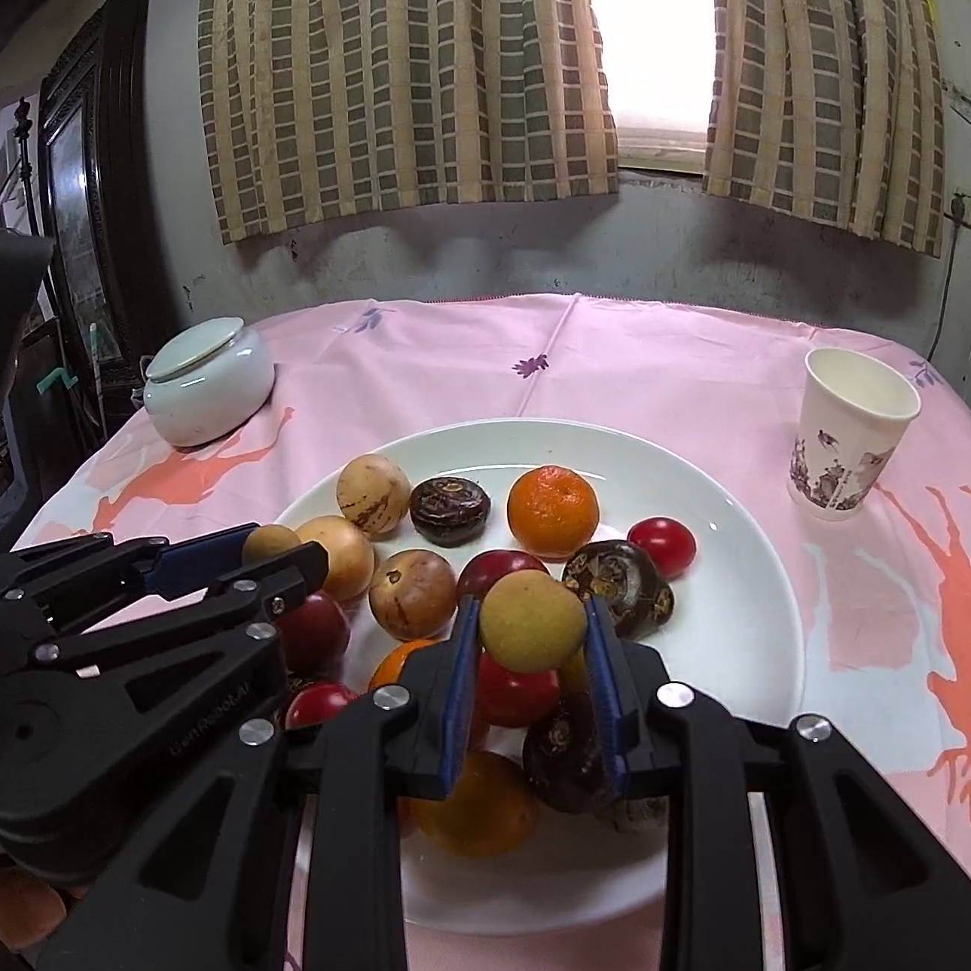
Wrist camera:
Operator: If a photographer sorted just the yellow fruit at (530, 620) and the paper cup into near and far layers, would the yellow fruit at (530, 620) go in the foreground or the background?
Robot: the foreground
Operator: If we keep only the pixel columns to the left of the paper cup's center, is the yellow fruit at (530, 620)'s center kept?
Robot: yes
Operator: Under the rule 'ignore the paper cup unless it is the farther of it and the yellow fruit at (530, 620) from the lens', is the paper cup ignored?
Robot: no
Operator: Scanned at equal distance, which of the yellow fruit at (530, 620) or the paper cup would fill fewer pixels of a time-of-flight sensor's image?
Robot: the yellow fruit
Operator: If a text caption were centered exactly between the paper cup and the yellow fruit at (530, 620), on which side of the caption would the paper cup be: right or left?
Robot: right
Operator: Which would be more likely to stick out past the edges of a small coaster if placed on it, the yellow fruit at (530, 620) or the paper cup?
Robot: the paper cup
